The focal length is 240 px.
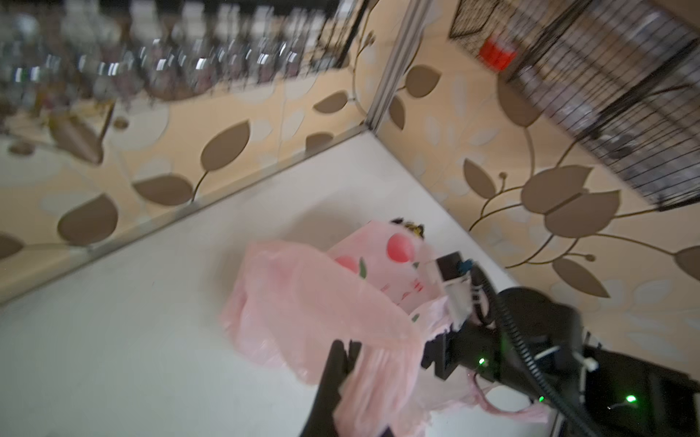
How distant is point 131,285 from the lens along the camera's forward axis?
0.377 meters

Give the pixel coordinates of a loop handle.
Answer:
(378,362)

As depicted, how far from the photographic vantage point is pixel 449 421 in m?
0.405

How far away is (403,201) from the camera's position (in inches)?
24.07

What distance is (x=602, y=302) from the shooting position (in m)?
0.532

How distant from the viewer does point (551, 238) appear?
549 mm

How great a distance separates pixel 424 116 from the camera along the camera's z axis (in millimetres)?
633

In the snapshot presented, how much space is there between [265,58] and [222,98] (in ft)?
0.755

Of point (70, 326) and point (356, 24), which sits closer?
point (356, 24)

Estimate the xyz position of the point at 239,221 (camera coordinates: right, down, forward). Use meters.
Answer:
(-0.213, 0.007, 0.473)

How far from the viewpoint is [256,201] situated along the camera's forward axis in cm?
50.3

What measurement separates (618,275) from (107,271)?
92.1 centimetres

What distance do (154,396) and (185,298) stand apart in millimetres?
120

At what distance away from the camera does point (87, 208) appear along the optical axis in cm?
35.4

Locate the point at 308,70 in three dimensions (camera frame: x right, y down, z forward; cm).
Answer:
(-3.8, -12.9, 22.8)

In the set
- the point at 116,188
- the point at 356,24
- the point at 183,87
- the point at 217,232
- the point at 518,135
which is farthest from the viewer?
the point at 518,135

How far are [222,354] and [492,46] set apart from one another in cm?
59.8

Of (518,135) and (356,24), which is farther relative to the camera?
(518,135)
